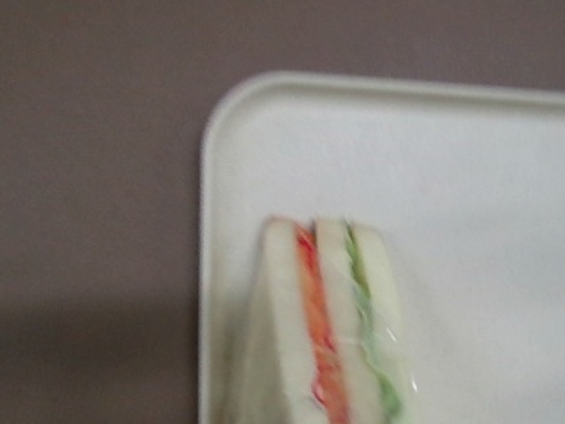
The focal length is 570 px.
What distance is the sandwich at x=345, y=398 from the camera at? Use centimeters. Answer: 16.8 cm from the camera.
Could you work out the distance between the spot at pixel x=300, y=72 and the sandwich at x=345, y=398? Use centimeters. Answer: Roughly 13.9 cm in a straight line.
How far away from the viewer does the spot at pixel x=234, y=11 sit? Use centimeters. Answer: 24.6 cm, roughly.
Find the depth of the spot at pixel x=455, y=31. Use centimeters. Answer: Estimated at 25.1 cm.
